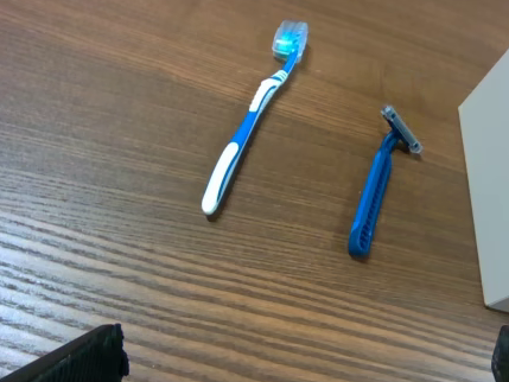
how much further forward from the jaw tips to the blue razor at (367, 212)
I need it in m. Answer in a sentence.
To be level with the blue razor at (367, 212), the gripper must still advance 0.14 m.

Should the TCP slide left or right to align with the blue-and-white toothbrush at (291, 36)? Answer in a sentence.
To center on the blue-and-white toothbrush at (291, 36), the arm must translate left.

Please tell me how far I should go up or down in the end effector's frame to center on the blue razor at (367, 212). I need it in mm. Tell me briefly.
Move 34 mm down.

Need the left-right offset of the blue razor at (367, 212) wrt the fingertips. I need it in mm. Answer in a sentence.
The side-to-side move that centers the gripper on the blue razor at (367, 212) is 34 mm to the right.

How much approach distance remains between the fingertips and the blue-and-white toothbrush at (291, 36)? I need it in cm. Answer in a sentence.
Only counting the approach direction, the blue-and-white toothbrush at (291, 36) is forward of the fingertip plane by 26 cm.

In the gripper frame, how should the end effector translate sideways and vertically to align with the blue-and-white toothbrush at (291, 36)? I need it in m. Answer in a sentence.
The gripper should go 0.02 m to the left and 0.06 m up.

